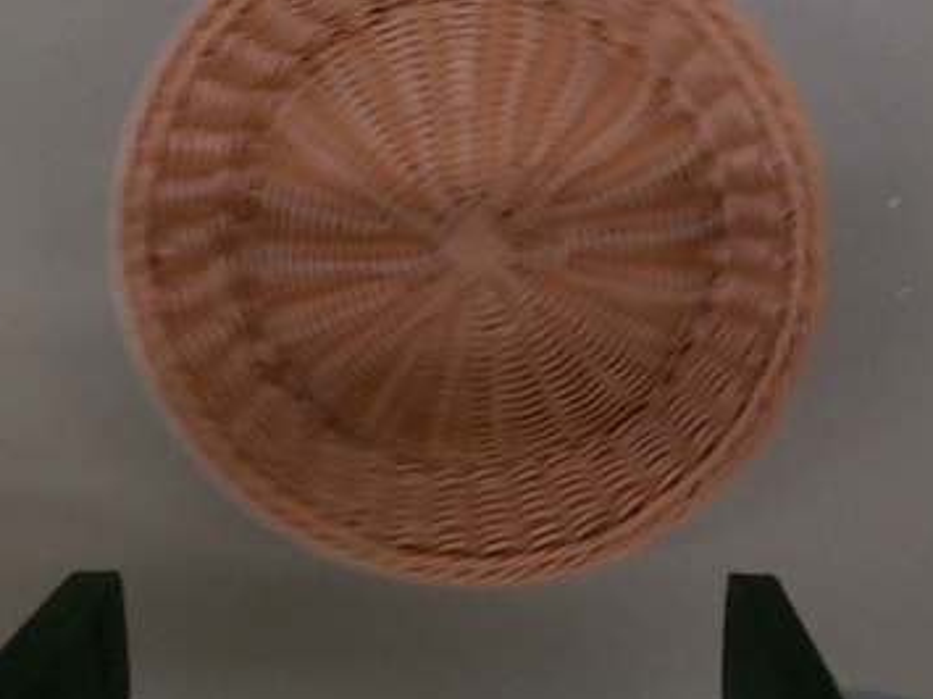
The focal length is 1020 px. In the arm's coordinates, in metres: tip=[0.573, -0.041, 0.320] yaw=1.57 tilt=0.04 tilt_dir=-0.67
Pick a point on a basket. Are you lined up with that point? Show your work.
Basket: pixel (471, 237)
Where the gripper would land: (496, 245)
Offset right in the picture ≈ -0.011 m
Offset up in the picture ≈ 0.003 m
Picture right, in the arm's axes = (cos(yaw), sin(yaw)) = (cos(1.57), sin(1.57)) = (0.001, 1.000)
Picture up, in the arm's axes = (-sin(yaw), cos(yaw)) = (-1.000, 0.001)
Move = offset right * picture right + offset up * picture up = -0.011 * (0.001, 1.000) + 0.003 * (-1.000, 0.001) = (-0.003, -0.011) m
Target = tip + move = (0.573, -0.041) + (-0.003, -0.011) = (0.570, -0.052) m
Length of the move = sqrt((-0.003)^2 + (-0.011)^2) = 0.011 m
Lined up (within 0.02 m)? 0.011 < 0.02, so yes
